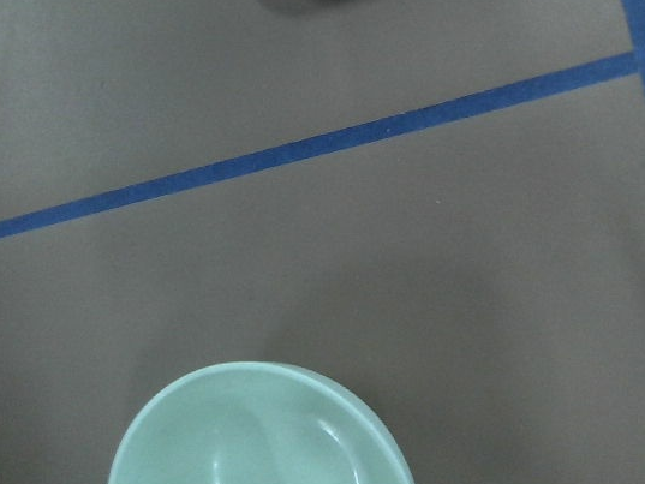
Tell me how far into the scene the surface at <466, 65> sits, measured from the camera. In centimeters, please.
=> 24.9cm.
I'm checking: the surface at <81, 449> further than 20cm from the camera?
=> Yes
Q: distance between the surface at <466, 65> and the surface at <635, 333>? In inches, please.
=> Roughly 5.4in.
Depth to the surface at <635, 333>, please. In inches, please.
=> Somewhere near 9.0in.
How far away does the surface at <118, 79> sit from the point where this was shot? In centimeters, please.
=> Roughly 30.9cm.
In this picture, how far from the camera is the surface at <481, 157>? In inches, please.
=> Maybe 9.7in.
